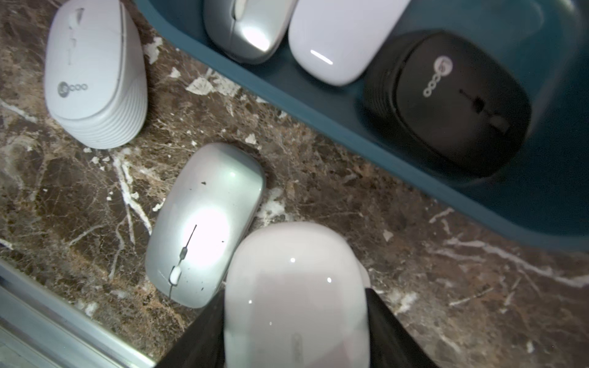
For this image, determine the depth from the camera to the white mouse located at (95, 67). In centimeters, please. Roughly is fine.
13 cm

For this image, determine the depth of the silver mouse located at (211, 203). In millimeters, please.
133 mm

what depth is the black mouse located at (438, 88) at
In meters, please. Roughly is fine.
0.11 m

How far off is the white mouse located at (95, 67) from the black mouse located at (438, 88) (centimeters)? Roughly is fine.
20 cm

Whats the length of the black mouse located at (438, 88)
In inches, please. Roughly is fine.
4 in

